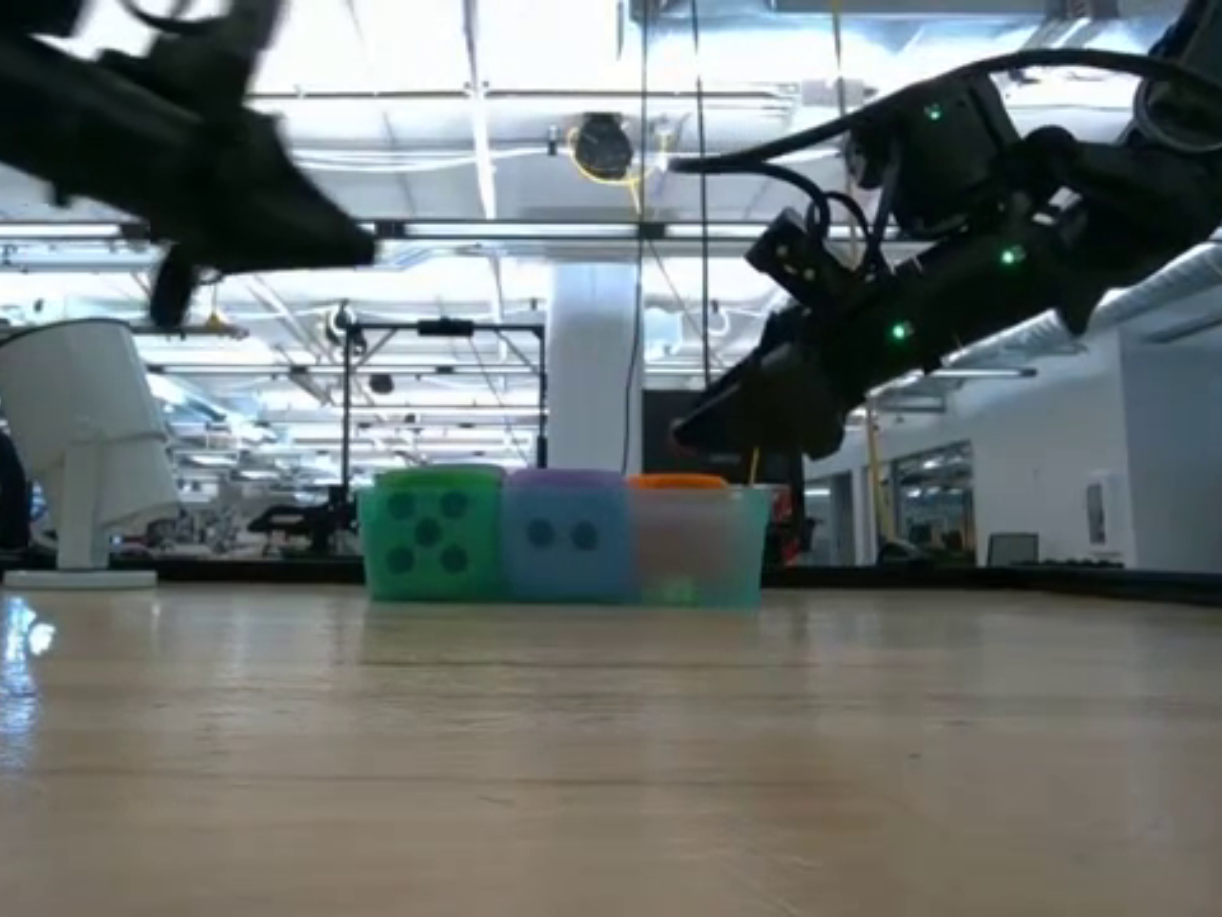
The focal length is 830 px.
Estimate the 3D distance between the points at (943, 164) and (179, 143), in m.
0.367
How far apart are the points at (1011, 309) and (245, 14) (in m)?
0.376
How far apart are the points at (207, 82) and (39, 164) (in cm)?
10.0
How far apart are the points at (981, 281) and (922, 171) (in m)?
0.065
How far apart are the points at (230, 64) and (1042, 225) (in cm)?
42.4
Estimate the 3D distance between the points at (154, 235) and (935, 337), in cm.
39.0
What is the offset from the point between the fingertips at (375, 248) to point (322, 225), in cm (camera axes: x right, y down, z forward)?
-2.1, -0.5, -2.5
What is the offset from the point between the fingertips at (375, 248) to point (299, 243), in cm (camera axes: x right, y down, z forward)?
-3.4, 0.2, -1.6
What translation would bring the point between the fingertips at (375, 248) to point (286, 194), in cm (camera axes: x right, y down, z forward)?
-3.7, -1.8, -2.9
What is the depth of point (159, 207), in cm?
37.2
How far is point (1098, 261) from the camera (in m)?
0.411
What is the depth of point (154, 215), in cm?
37.6
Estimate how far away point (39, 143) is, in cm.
35.0
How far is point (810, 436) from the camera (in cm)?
40.4
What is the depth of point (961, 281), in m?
0.415
